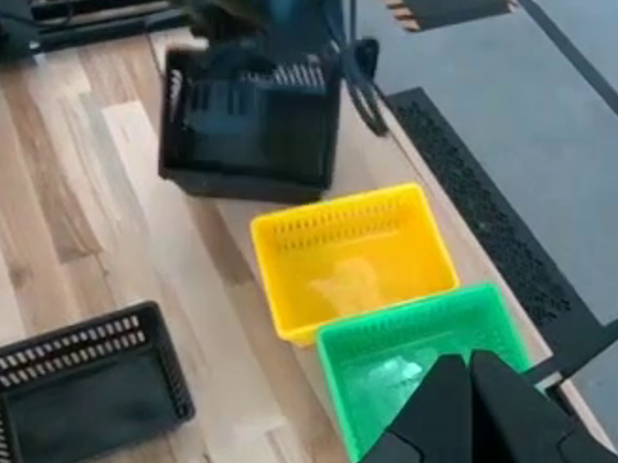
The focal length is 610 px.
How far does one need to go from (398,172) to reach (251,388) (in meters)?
0.267

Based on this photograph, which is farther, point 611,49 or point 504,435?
point 611,49

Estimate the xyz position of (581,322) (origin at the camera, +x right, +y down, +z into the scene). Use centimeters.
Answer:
(43.7, 14.6, 92.5)

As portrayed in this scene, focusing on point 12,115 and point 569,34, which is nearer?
point 12,115

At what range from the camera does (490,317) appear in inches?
19.58

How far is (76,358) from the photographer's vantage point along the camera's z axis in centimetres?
55.4

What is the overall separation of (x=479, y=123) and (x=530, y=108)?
21.5 centimetres

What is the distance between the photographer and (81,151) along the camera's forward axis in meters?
0.710

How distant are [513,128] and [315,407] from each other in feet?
5.424

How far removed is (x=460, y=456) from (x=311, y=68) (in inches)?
21.02

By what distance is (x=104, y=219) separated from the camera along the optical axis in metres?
0.660

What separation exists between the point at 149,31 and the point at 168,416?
1.664ft

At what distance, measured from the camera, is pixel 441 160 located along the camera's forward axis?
1105 mm

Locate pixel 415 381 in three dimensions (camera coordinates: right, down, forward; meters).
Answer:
(0.094, 0.132, 0.525)

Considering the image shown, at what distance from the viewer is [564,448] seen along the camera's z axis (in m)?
0.065

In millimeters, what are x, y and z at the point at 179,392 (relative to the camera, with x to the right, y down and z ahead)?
(-105, 135, 521)

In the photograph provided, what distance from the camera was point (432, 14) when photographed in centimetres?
229.8

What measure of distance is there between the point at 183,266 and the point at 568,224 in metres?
1.447

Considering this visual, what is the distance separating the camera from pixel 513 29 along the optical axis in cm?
228.7

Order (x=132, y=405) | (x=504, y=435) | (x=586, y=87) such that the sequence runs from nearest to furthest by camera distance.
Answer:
(x=504, y=435) → (x=132, y=405) → (x=586, y=87)

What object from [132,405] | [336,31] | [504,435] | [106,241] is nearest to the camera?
[504,435]

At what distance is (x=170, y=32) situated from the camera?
0.830m

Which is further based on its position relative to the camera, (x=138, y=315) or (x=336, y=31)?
(x=138, y=315)
